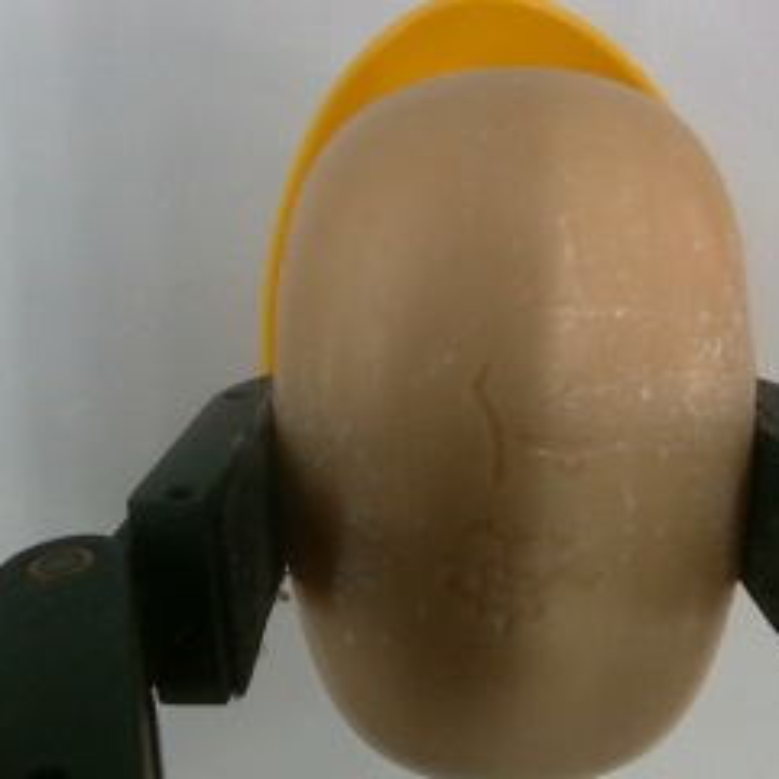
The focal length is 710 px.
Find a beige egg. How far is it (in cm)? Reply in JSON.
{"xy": [517, 345], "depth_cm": 7.0}
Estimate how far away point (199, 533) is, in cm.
6.7
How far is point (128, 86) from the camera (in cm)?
14.8
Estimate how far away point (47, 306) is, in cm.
15.7
